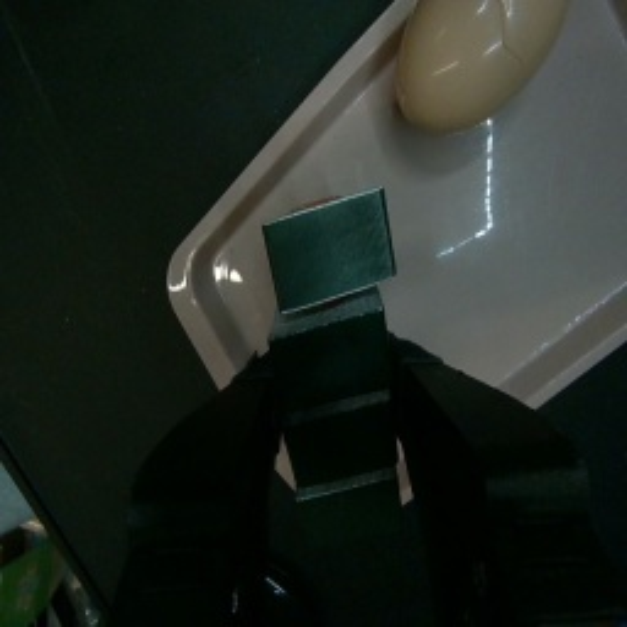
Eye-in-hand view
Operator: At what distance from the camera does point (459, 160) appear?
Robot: 172 millimeters
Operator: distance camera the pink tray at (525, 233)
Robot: 177 millimeters
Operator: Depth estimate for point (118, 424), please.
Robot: 219 millimeters
